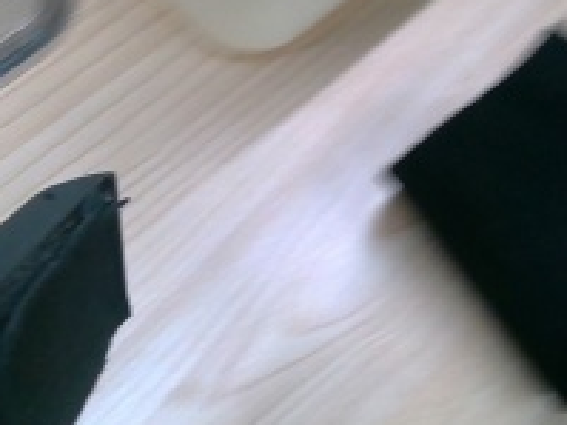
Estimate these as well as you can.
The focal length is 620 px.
Give me the depth of the spot at <240, 395>. I need it in cm. Just the number.
18.6
Find the real distance, not the image one, between the spot at <329, 246> and the spot at <92, 246>. I need it in cm. Just the number.
12.5
the depth at the spot at <434, 206>? I need it in cm. Just the number.
20.3
Out of the spot at <329, 246> and the spot at <92, 246>, which is closer in?
spot at <92, 246>
